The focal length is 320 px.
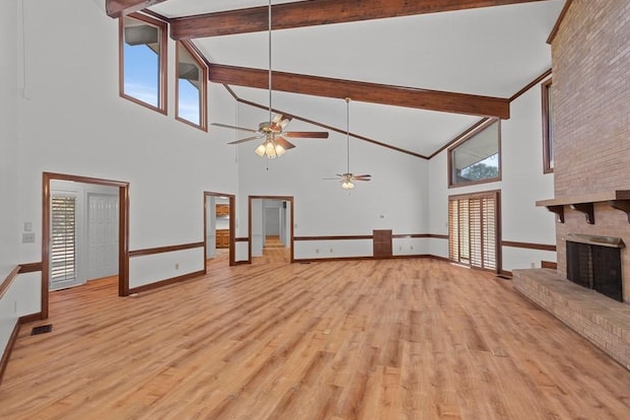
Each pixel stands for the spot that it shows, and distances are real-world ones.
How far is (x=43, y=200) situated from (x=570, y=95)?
7099 millimetres

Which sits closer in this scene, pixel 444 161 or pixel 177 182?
pixel 177 182

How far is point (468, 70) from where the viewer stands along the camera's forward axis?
5451mm

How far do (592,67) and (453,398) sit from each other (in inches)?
162

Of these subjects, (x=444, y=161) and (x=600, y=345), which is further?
(x=444, y=161)

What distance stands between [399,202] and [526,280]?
5.29 m

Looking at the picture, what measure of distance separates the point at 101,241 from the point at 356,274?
550 cm

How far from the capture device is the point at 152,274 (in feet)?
19.0

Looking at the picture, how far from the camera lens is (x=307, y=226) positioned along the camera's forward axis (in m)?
9.40

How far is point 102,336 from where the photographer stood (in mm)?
3514

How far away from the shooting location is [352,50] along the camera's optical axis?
5.33 m

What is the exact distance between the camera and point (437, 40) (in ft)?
15.4

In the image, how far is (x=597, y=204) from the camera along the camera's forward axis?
150 inches

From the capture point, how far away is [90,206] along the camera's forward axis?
254 inches

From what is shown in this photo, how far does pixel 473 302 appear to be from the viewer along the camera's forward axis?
190 inches

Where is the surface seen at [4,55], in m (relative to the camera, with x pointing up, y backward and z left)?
(1.42, -2.95, 2.85)

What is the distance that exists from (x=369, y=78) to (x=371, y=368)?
5344 millimetres

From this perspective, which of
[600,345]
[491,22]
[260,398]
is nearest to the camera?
[260,398]

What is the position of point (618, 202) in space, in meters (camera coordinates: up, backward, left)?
(0.07, -3.06, -2.93)

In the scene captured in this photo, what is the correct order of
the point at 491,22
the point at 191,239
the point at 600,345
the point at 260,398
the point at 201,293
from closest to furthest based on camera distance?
the point at 260,398 → the point at 600,345 → the point at 491,22 → the point at 201,293 → the point at 191,239

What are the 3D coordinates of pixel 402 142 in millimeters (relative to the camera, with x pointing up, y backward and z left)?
(2000, -9437, -2590)

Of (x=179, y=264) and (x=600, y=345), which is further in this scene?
(x=179, y=264)

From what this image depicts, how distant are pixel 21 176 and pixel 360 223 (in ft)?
25.4
